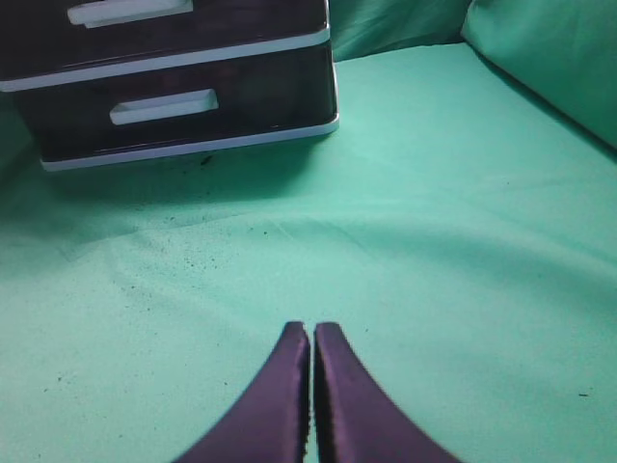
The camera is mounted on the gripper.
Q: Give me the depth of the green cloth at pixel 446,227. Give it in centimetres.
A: Somewhere near 32 centimetres.
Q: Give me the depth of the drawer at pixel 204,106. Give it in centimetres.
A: Somewhere near 44 centimetres.
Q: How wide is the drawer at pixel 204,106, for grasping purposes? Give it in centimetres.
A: Something like 8 centimetres.
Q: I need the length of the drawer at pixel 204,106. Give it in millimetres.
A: About 319 millimetres, I think.
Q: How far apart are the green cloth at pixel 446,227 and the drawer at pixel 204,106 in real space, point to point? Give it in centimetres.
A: Straight line: 25 centimetres.
